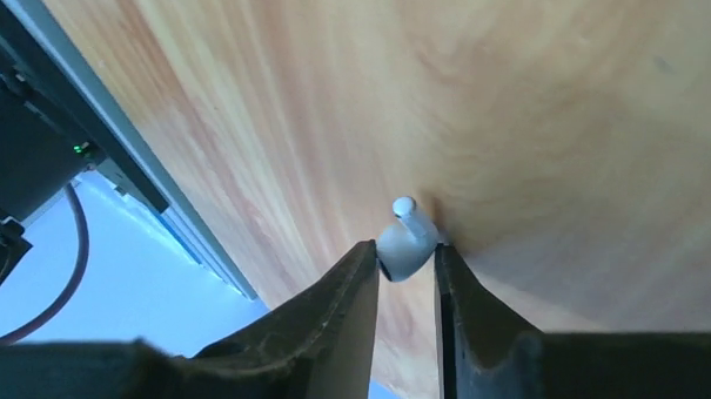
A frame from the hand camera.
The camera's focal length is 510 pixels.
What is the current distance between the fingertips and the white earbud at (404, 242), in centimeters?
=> The white earbud at (404, 242) is 1.0 centimeters away.
